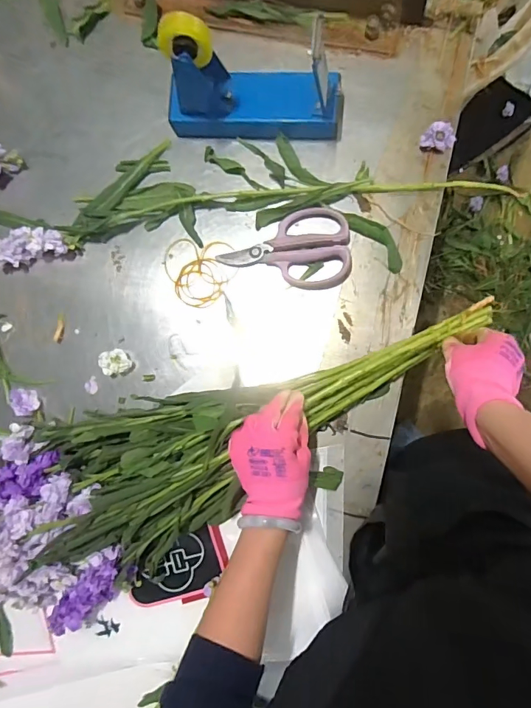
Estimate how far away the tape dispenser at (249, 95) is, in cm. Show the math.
Edge pixels: (170, 78), (340, 78)
Physical size across the view ≈ 18.5 cm
Size in the image = 340 - 170 = 170 px
Focal length ≈ 430 px
Distance from the camera = focal length × physical size / size in the image = 430 × 18.5 / 170 = 46.8 cm
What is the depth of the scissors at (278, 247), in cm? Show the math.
Edge pixels: (216, 256), (352, 256)
Physical size across the view ≈ 16.2 cm
Size in the image = 352 - 216 = 136 px
Distance from the camera = focal length × physical size / size in the image = 430 × 16.2 / 136 = 51.2 cm
